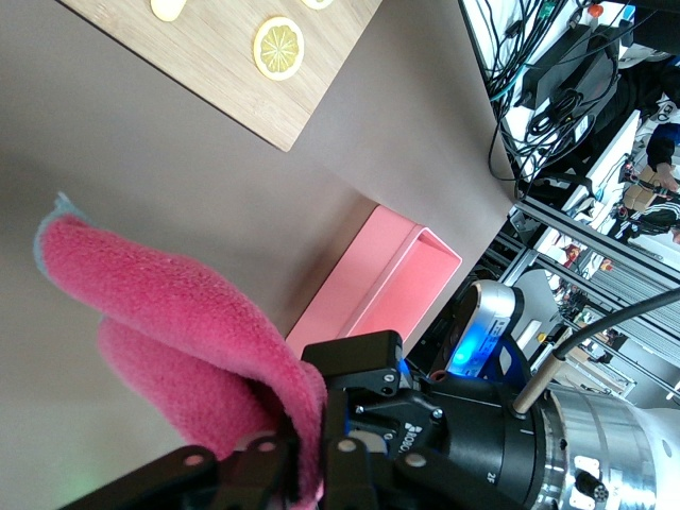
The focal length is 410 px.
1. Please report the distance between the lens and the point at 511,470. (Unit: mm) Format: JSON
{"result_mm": 215}
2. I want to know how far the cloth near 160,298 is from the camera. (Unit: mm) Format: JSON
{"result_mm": 139}
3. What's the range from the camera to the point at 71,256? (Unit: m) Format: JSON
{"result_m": 0.143}
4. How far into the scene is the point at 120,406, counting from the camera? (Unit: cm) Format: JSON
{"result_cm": 55.2}
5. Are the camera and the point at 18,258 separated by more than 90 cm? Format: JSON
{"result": false}
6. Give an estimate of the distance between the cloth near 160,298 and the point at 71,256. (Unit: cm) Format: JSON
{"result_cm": 3.6}
